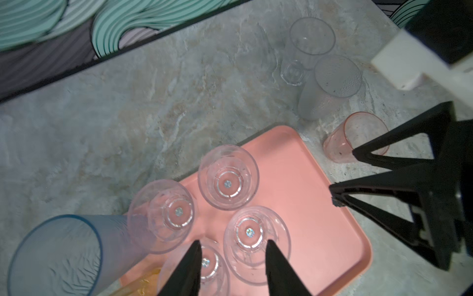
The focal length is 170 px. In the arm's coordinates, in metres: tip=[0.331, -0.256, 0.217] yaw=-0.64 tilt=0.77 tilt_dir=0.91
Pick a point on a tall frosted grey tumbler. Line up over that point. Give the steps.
Tall frosted grey tumbler: pixel (330, 84)
Going straight down, the gripper lands at: (231, 218)
Offset right in the image ≈ 0.158 m
Offset up in the image ≈ 0.191 m
Image right, in the arm's axes = (cos(yaw), sin(yaw)) = (cos(-0.64), sin(-0.64)) = (0.802, -0.597)
Image up, in the arm's axes = (-sin(yaw), cos(yaw)) = (0.597, 0.802)
Move = offset right · image right + offset up · image up = 0.158 · (0.802, -0.597) + 0.191 · (0.597, 0.802) = (0.241, 0.059) m
New position = tip + move = (0.331, -0.256) + (0.241, 0.059) = (0.572, -0.197) m
Length of the move = √(0.241² + 0.059²) = 0.248 m
Lined up before moving (within 0.02 m)? 0.248 ≥ 0.02, so no
